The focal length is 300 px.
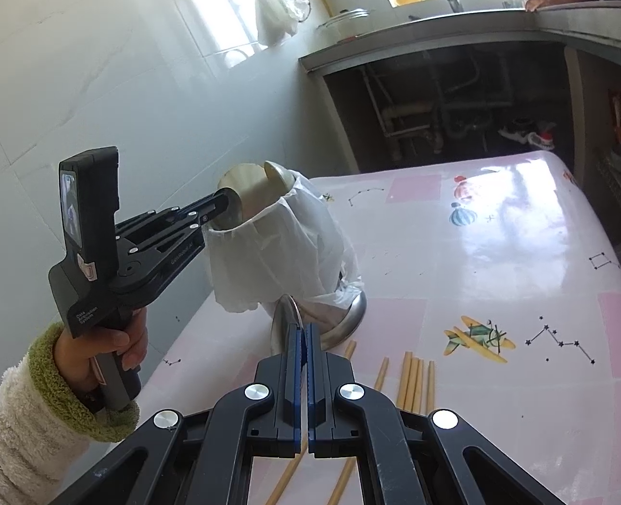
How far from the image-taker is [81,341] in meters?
0.16

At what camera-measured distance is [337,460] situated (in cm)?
20.4

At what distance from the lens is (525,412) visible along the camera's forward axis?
0.16 meters

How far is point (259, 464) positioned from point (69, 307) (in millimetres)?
212

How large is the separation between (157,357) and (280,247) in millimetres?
586

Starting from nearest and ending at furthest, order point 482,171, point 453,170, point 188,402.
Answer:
point 188,402 < point 482,171 < point 453,170

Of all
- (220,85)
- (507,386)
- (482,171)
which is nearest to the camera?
(507,386)

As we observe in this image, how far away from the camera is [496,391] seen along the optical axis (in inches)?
7.54

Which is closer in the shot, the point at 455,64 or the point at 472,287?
the point at 472,287

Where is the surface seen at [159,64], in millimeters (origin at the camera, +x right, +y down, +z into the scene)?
(-389, -492, 580)

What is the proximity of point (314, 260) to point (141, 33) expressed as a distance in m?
0.78

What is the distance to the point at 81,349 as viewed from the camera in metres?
0.16

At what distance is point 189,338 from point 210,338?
4.6 centimetres

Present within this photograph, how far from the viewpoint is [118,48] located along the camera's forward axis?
18.74 inches

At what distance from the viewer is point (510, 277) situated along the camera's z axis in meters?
0.27

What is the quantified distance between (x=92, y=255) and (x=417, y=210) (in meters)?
0.42

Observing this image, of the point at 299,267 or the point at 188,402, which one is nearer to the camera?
the point at 299,267

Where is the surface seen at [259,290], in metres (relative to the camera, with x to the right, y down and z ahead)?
(-0.043, 0.031, 0.244)

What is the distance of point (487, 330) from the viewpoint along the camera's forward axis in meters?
0.24

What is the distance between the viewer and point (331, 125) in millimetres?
1230

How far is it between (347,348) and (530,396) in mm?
189

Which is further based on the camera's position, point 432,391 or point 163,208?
point 163,208

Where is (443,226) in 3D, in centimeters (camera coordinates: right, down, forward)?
(18.5, -3.8, 38.2)
